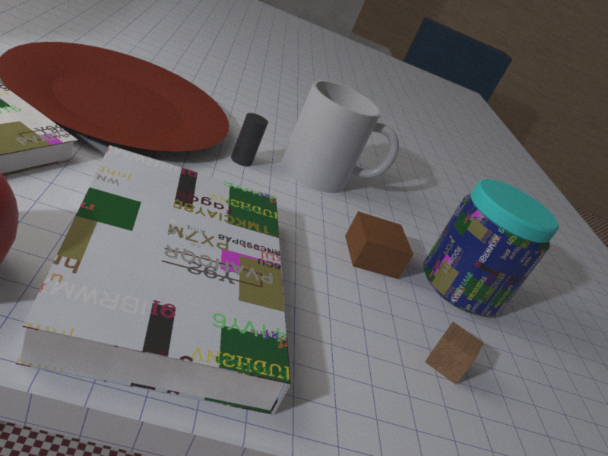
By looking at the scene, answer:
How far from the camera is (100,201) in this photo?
381mm

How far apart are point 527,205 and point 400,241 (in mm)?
112

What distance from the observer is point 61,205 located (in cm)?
40.7

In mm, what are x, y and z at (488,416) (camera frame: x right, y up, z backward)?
(130, -133, -399)

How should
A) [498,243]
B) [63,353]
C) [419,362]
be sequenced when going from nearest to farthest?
1. [63,353]
2. [419,362]
3. [498,243]

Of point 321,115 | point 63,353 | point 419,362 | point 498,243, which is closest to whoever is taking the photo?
point 63,353

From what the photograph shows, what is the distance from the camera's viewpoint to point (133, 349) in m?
0.29

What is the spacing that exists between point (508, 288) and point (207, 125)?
33.3cm

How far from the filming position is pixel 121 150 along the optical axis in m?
0.45

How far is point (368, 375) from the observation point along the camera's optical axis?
15.20 inches

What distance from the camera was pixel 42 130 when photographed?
17.39 inches

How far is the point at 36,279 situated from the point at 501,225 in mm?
346

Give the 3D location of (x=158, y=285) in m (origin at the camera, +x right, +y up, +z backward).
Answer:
(-0.086, -0.034, -0.336)

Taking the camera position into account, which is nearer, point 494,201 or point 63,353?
point 63,353

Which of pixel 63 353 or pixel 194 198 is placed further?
pixel 194 198

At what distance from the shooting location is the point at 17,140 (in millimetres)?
417

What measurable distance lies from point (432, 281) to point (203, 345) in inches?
10.37

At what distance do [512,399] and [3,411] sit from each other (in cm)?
34.2

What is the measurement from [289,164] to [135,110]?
0.539 ft

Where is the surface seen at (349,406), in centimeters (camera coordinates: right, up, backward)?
(2.8, -11.2, -35.5)

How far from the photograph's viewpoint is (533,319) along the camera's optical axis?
0.54m

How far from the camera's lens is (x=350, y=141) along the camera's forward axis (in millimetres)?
564
